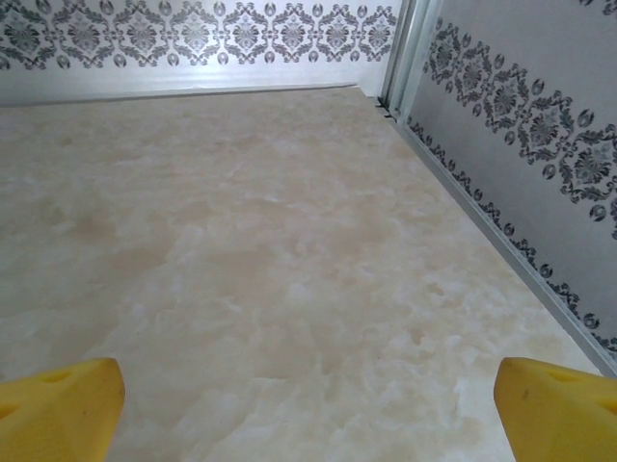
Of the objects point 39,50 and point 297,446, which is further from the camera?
point 39,50

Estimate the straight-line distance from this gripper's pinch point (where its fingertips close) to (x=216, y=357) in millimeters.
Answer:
170

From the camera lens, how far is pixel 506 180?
0.409 metres

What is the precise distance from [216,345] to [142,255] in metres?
0.101

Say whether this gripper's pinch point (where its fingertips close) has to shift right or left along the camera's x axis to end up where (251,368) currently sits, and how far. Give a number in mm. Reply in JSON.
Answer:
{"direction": "left", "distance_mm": 38}

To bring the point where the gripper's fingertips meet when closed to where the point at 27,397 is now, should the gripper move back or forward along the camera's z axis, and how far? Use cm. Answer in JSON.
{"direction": "back", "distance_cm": 2.3}

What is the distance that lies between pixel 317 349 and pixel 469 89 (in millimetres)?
360

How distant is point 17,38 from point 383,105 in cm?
45.6

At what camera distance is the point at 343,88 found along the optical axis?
1.780ft

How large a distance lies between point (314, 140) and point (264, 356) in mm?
271

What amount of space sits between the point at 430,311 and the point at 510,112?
24.3 cm

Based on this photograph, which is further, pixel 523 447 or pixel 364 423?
pixel 364 423

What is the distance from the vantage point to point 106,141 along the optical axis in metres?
0.399

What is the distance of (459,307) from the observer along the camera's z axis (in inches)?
11.49

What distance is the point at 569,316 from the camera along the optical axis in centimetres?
35.7

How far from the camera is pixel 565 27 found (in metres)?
0.322

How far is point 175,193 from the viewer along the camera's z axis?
35.2cm

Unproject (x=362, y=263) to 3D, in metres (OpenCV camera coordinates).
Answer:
(0.045, 0.023, 0.314)

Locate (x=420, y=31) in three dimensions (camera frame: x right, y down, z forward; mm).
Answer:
(146, -266, 490)

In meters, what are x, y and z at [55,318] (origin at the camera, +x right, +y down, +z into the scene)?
(-0.171, 0.056, 0.254)

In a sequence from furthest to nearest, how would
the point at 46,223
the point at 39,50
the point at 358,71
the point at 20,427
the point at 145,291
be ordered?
the point at 358,71
the point at 39,50
the point at 46,223
the point at 145,291
the point at 20,427

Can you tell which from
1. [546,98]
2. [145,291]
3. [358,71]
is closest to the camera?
[145,291]

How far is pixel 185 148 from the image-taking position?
0.403 m

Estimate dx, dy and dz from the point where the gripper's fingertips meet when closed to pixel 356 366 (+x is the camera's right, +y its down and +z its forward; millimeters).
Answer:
(31, 52, 157)

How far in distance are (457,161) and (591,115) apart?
175 mm

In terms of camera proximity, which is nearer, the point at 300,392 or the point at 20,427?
the point at 20,427

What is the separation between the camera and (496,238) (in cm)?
42.2
